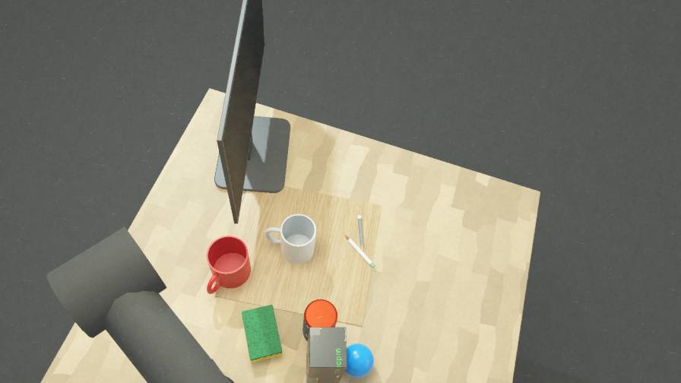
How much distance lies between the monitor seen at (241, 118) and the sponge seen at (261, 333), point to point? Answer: Roughly 17.4 in.
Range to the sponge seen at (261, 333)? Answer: Roughly 43.3 in.
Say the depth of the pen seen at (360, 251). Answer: Roughly 48.4 in.
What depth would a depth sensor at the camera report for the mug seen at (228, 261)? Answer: Roughly 47.0 in.
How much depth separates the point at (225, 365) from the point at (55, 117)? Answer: Roughly 44.9 in.
